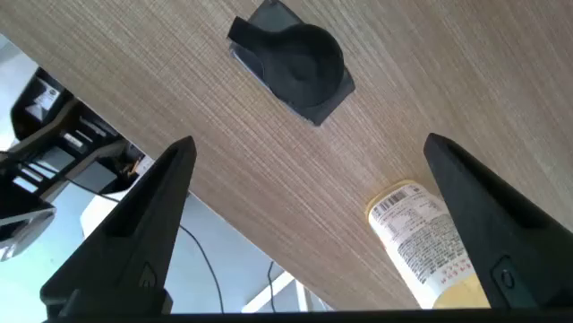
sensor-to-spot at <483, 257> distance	87 millimeters
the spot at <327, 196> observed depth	266 millimeters
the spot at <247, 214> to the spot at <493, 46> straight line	250 millimeters
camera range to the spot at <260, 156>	249 millimeters
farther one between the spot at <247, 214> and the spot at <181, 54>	the spot at <247, 214>
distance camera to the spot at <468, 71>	241 millimeters
